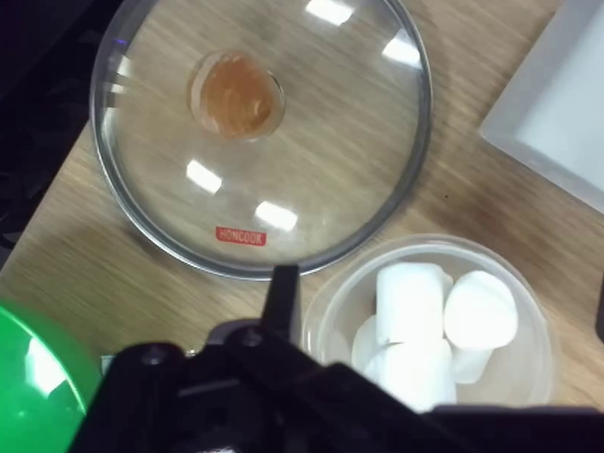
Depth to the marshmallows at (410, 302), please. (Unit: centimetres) Depth: 20 centimetres.
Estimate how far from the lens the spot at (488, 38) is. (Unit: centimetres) The spot at (488, 38) sits about 26 centimetres away.
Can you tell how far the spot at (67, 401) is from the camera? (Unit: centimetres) Its depth is about 31 centimetres.
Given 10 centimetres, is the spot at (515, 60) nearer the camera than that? no
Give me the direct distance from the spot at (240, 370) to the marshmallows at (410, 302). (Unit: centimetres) The distance is about 11 centimetres.
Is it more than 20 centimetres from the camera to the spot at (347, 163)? yes
